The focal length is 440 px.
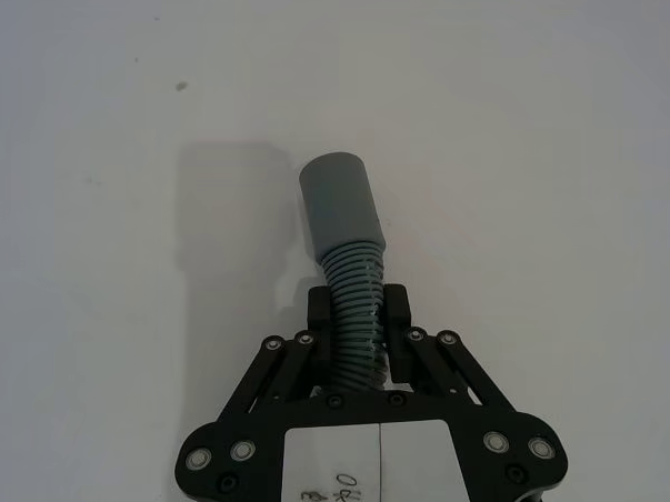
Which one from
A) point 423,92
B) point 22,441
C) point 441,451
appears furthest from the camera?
point 423,92

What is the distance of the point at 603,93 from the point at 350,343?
173 millimetres

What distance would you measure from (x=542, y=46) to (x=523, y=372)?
162mm

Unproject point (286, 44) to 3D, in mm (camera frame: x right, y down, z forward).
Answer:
(-23, -99, 209)

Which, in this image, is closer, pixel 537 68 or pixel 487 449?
pixel 487 449

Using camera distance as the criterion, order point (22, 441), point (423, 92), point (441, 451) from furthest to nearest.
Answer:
point (423, 92) > point (22, 441) > point (441, 451)

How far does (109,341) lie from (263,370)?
0.060 m

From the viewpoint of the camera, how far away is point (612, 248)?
17.8cm

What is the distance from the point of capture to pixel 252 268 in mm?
169

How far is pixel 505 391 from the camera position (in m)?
0.153

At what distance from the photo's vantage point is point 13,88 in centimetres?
19.0

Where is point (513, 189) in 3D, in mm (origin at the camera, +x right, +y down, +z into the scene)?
(76, -26, 185)

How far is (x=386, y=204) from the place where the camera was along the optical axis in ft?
0.590

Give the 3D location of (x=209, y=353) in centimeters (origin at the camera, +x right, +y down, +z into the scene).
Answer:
(-4.5, 3.7, 15.7)

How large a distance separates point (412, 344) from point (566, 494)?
0.072m

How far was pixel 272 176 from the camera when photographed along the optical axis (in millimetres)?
182

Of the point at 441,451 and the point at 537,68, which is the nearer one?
the point at 441,451

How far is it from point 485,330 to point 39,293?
0.544 feet

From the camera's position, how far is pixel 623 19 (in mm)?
225

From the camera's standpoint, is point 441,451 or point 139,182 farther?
point 139,182

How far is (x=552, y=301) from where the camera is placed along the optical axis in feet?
0.550

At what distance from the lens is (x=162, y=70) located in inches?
7.82

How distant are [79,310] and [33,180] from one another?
0.194ft
